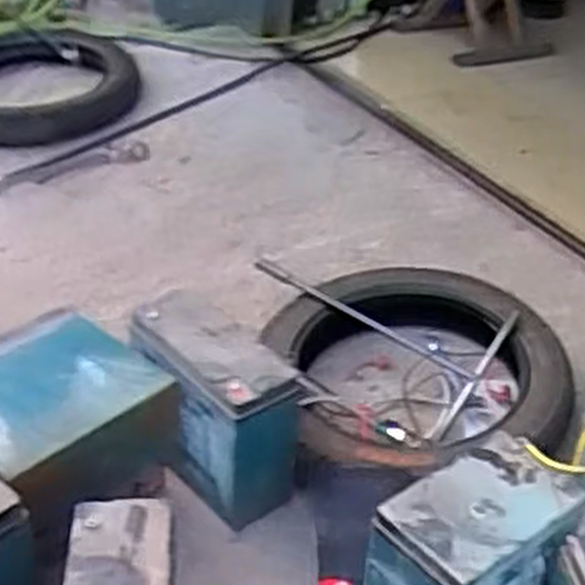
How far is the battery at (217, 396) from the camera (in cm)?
93.3
